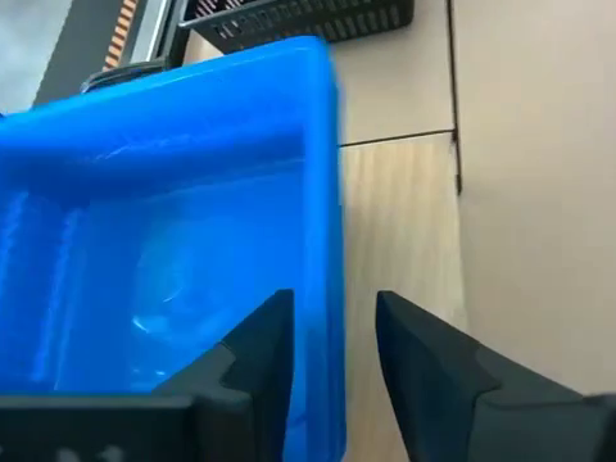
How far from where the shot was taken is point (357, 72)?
0.300m

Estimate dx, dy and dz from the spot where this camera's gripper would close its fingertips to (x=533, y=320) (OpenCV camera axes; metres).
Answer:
(0.097, 0.021, 0.084)

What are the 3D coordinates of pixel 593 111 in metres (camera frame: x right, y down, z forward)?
(0.152, -0.064, 0.223)

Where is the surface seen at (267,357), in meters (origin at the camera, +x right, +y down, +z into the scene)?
(-0.007, 0.021, 0.069)

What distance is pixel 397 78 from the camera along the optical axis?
0.283 meters

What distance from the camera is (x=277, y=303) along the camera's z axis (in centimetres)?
9.6

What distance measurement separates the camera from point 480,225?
22.1 cm

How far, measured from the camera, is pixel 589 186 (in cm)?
20.9

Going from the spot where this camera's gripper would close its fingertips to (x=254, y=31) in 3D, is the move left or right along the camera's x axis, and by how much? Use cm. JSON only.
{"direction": "left", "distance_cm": 4.8}

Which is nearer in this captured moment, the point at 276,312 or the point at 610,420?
the point at 610,420

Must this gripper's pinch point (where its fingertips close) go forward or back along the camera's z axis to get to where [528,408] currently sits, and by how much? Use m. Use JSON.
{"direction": "back", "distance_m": 0.062}

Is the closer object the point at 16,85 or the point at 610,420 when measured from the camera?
the point at 610,420

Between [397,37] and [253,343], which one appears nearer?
[253,343]

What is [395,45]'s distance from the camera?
296 millimetres

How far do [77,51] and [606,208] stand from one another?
8.637ft

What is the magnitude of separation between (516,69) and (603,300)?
144mm

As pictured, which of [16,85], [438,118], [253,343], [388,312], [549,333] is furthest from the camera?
[16,85]

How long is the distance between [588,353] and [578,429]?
0.566 ft

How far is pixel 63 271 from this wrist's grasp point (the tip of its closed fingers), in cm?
16.6

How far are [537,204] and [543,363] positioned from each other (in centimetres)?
7.9

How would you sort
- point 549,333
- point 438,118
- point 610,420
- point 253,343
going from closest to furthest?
1. point 610,420
2. point 253,343
3. point 549,333
4. point 438,118

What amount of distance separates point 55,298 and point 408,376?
189 millimetres

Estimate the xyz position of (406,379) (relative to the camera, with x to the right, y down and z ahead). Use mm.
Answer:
(20, 30, 84)

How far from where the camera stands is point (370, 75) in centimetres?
29.4

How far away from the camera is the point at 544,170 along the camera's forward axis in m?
0.220

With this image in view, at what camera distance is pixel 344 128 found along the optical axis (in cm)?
28.2

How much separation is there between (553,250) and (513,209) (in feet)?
0.093
